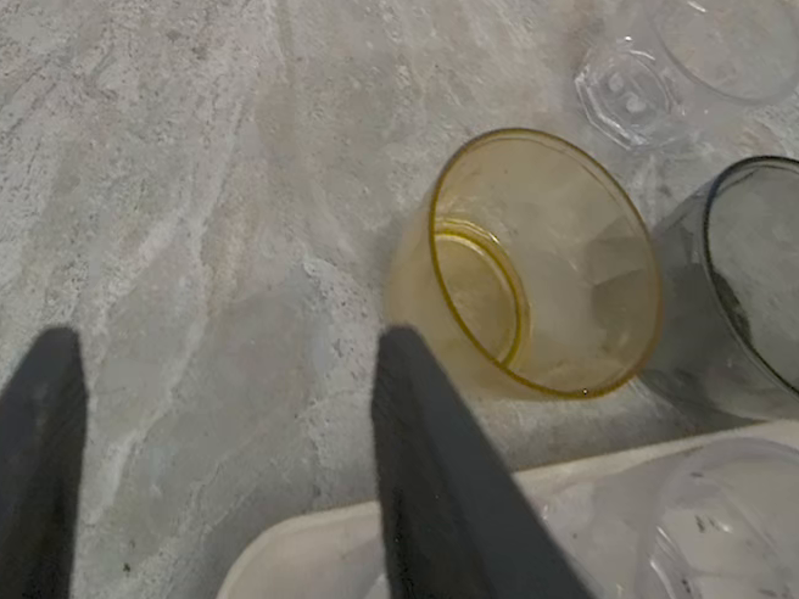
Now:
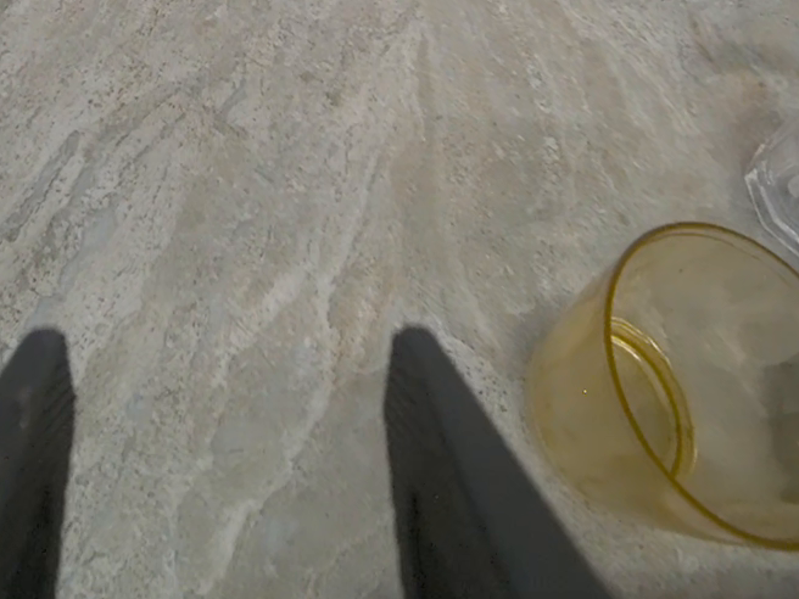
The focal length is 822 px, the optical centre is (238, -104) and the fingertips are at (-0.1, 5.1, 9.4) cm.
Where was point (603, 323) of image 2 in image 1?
[429, 224]
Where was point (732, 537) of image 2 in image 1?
[548, 395]
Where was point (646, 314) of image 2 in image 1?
[488, 213]
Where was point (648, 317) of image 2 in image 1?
[490, 215]
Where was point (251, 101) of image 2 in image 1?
[120, 64]
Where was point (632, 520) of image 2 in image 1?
[479, 394]
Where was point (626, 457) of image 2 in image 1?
[453, 341]
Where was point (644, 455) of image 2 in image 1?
[465, 337]
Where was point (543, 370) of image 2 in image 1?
[395, 275]
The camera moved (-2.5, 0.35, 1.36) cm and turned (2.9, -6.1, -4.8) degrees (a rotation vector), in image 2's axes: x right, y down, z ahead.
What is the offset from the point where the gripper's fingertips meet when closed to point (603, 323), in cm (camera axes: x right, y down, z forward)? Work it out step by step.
Same point in image 1: (429, 224)
Lens distortion: small
Corrected for the turn = (429, 224) rotated by (-2.9, 6.1, 4.8) degrees = (498, 304)
Shift in x = 498 − 603 = -105 px
Pixels from centre = 498 − 238 = 260 px
Depth = (focal length × move right − pixels from centre × move ahead) / shift = (822 × (-2.5) − 260 × 1.36) / (-105) = (-2055 − 353.6) / (-105) = -2408.6 / (-105) = 22.9 cm
Right of the camera ≈ 10.2 cm
Down from the camera ≈ 11.2 cm
From the fingertips = (right, down, depth) − fingertips = (10.2, 11.2, 22.9) − (-0.1, 5.1, 9.4) = (10.3, 6.1, 13.5) cm
Between the fingers? no
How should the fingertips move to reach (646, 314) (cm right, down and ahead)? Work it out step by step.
Same point in image 1: (488, 213)
Lens distortion: small
Corrected for the turn = (488, 213) rotated by (-2.9, 6.1, 4.8) degrees = (563, 300)
Shift in x = 563 − 646 = -83 px
Pixels from centre = 563 − 238 = 325 px
Depth = (focal length × move right − pixels from centre × move ahead) / shift = (822 × (-2.5) − 325 × 1.36) / (-83) = (-2055 − 442) / (-83) = -2497 / (-83) = 30.1 cm
Right of the camera ≈ 15.0 cm
Down from the camera ≈ 14.3 cm
From the fingertips = (right, down, depth) − fingertips = (15.0, 14.3, 30.1) − (-0.1, 5.1, 9.4) = (15.1, 9.2, 20.7) cm
Between the fingers? no
